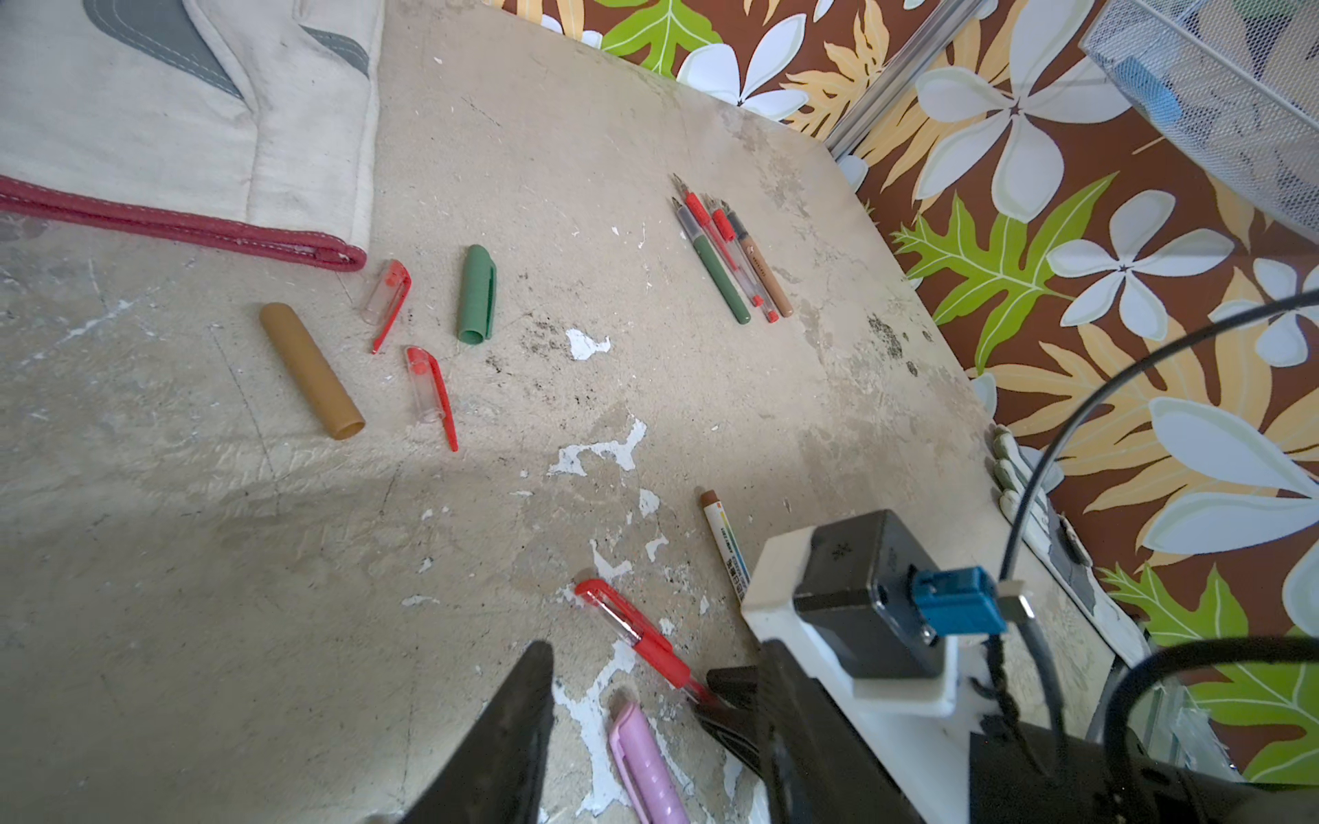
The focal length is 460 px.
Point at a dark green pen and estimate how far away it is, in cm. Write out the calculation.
Position in the image: (703, 247)
Edges: (675, 198), (747, 323)
Size in pixels = √((747 − 675)² + (323 − 198)²) = 144 px
True size ≈ 12.4 cm
Distance = focal length × true size ÷ size in pixels = 460 × 12.4 ÷ 144 = 39.6 cm
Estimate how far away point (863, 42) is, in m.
0.63
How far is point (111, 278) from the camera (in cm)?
17.5
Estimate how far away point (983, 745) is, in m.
0.15
